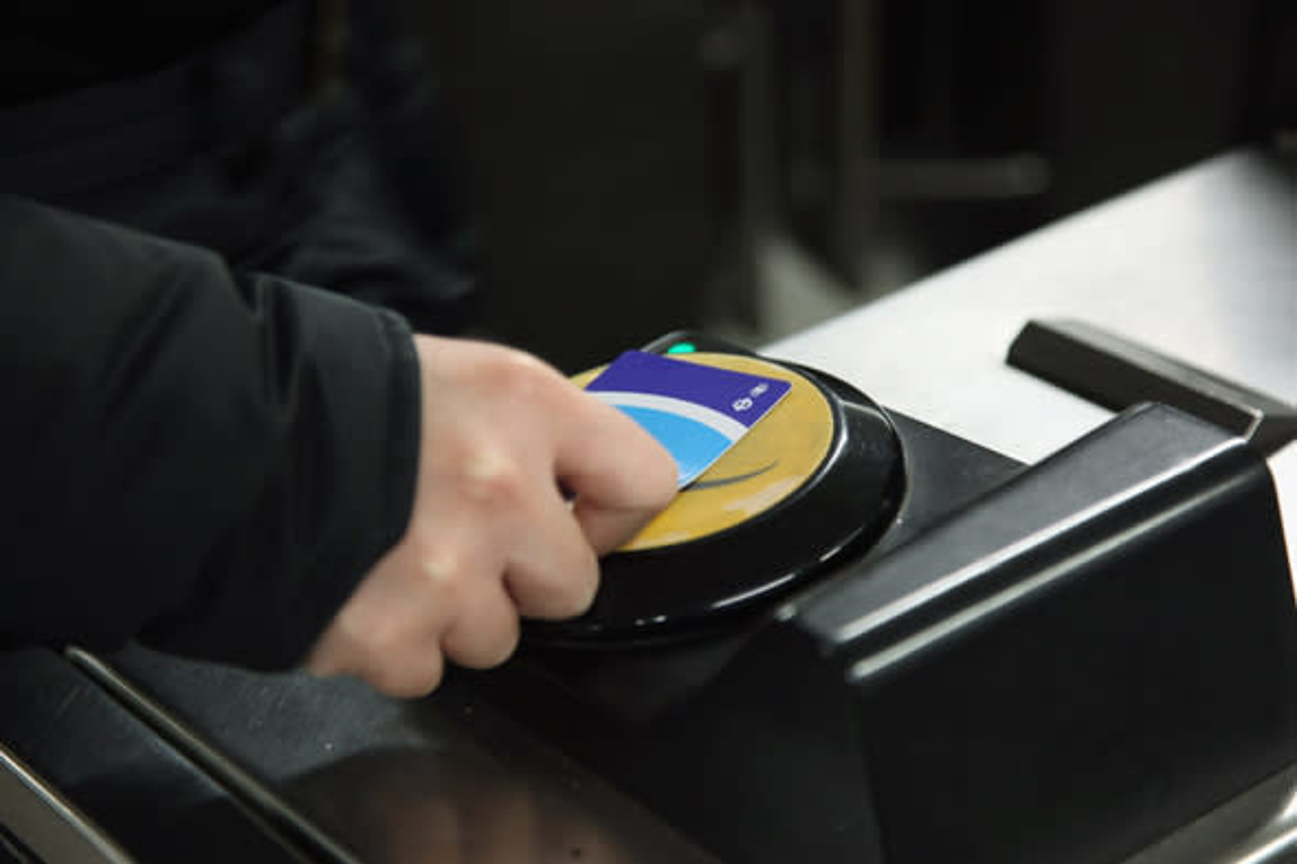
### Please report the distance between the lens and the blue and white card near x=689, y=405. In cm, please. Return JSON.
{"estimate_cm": 68.9}

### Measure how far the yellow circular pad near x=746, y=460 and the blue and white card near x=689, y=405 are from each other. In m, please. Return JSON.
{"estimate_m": 0.035}

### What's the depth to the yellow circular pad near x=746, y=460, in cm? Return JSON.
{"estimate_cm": 66.1}

